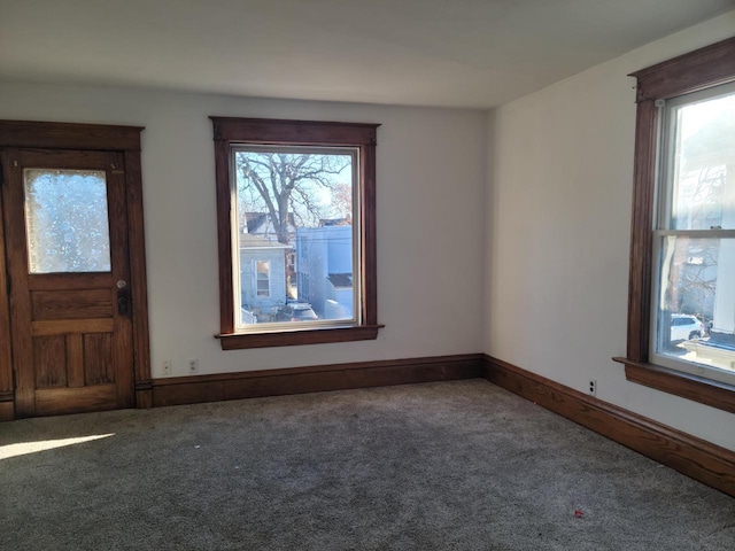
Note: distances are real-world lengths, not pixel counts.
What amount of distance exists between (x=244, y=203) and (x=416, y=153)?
62.0 inches

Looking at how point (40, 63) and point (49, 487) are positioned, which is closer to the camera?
point (49, 487)

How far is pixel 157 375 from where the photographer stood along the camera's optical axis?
156 inches

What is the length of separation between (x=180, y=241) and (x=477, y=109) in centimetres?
283

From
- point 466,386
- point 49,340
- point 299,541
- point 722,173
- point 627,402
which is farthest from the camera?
point 466,386

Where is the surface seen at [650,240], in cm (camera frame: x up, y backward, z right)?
(21, -296, 169)

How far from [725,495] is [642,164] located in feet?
6.03

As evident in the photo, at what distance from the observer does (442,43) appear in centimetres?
285

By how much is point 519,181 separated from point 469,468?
239 cm

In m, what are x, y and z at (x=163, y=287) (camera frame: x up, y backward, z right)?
(-0.10, -3.95, -1.62)

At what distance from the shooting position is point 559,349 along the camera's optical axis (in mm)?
3703

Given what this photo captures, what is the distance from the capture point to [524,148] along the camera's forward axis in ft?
13.3

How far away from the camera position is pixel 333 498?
2.53 meters

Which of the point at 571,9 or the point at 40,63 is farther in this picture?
the point at 40,63

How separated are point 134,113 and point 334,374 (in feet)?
8.68

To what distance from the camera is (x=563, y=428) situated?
3410mm

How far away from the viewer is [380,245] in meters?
4.41

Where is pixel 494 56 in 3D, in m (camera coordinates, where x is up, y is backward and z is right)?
(1.36, -3.10, 0.79)

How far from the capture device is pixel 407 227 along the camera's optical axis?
447cm

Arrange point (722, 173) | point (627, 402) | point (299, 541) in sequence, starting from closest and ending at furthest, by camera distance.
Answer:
point (299, 541), point (722, 173), point (627, 402)

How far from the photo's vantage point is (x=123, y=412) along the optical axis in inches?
151

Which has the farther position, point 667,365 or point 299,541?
point 667,365

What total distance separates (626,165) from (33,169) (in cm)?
413
